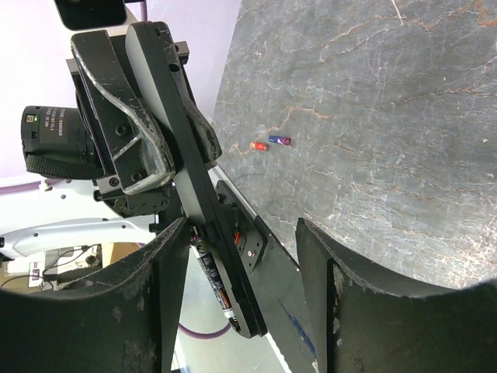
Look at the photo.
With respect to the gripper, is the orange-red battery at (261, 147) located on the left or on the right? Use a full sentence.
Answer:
Relative to the gripper, the orange-red battery at (261, 147) is on the right.
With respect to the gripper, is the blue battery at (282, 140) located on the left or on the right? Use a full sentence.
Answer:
Relative to the gripper, the blue battery at (282, 140) is on the right.
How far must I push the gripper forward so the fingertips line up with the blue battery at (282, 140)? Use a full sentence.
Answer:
The blue battery at (282, 140) lies ahead of the gripper tips, along the gripper axis, by 24.5cm.
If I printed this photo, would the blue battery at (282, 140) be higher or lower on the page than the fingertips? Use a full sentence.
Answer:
The blue battery at (282, 140) is higher in the photo.
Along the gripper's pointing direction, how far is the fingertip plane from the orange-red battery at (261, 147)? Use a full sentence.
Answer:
The forward distance from the fingertips along the tool axis to the orange-red battery at (261, 147) is 27.5cm.
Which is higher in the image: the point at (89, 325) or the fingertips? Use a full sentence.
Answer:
In the image, the fingertips appear higher than the point at (89, 325).
